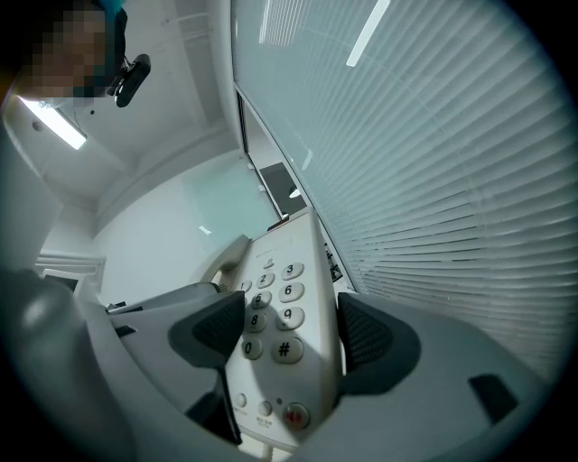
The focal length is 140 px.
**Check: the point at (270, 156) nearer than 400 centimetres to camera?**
Yep

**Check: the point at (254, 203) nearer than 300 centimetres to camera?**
Yep

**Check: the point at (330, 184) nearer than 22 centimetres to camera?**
Nope

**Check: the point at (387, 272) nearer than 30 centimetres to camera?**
Nope

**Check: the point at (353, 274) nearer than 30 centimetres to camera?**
Nope

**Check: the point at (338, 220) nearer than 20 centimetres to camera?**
Nope

